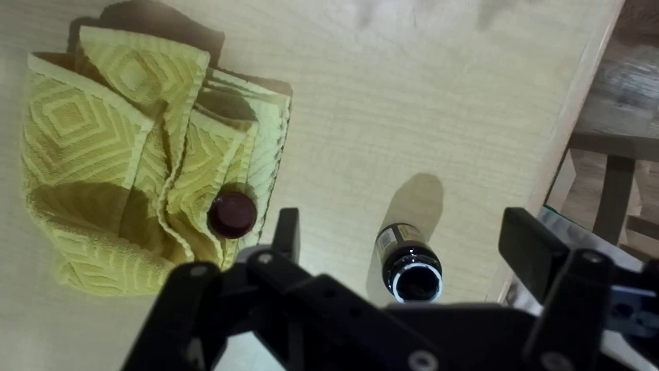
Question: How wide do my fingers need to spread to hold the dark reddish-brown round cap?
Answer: 4.1 cm

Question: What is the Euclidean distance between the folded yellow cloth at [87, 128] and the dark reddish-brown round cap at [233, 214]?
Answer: 13.1 cm

